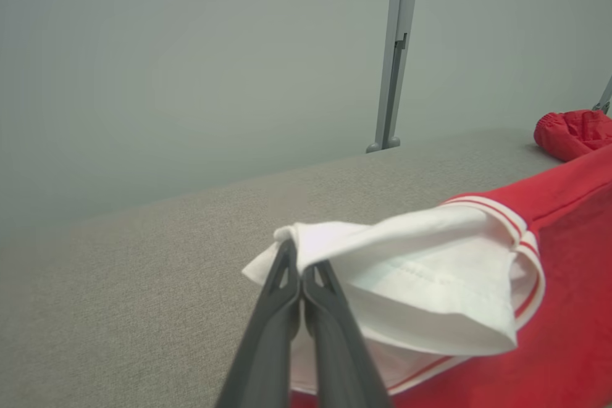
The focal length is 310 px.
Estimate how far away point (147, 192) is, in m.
0.675
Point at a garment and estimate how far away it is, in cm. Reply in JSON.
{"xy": [574, 133], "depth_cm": 45.3}
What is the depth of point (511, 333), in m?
0.107
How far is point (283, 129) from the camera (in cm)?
71.4
